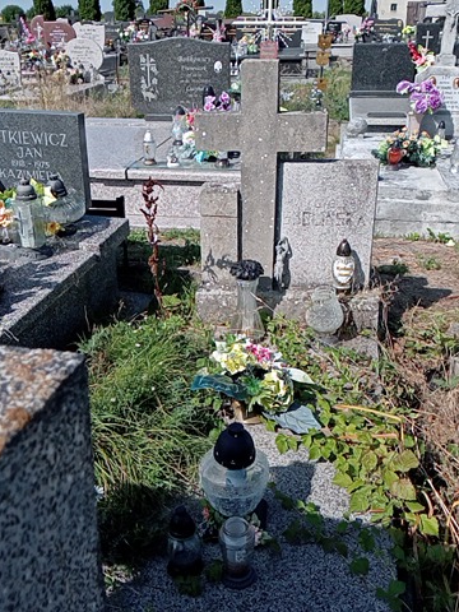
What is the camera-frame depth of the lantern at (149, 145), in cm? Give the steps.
Opposite edges: (148, 129), (149, 165)
True size across the line of sight ≈ 27.6 cm
Size in the image = √((149 − 148)² + (165 − 129)²) = 36 px
Focal length ≈ 660 px
Depth = focal length × true size ÷ size in the image = 660 × 27.6 ÷ 36 = 506.0 cm
